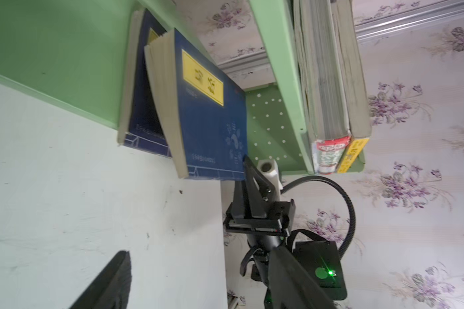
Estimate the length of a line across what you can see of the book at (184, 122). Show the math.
Real size ≈ 13.3 cm
Edge pixels: (178, 176), (193, 45)
Apparent size = √((193 − 178)² + (176 − 45)²) = 132 px
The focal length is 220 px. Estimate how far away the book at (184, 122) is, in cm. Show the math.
Depth = focal length × real size / apparent size = 220 × 13.3 / 132 = 22.2 cm
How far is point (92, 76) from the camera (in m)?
0.182
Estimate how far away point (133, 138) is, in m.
0.203
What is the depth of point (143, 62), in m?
0.224
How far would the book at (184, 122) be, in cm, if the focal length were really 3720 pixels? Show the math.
Depth = focal length × real size / apparent size = 3720 × 13.3 / 132 = 374.8 cm
